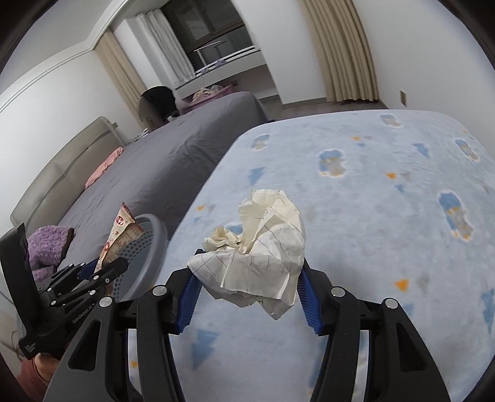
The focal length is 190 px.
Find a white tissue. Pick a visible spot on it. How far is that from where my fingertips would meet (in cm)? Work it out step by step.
Where the fingertips would meet: at (250, 263), depth: about 12.9 cm
White tissue: at (256, 265), depth: about 9.3 cm
Forward = object depth - fingertip depth = 9.3 - 12.9 = -3.6 cm
Right of the fingertips: about 0.3 cm
Down from the fingertips: about -0.9 cm
Straight-line distance = sqrt(forward^2 + right^2 + down^2) = sqrt((-3.6)^2 + 0.3^2 + (-0.9)^2) = 3.7 cm
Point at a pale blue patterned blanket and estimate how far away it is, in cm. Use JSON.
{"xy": [392, 193], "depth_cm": 21.2}
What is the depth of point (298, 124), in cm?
45.9
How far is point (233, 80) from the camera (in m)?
2.283
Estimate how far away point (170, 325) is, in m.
0.063
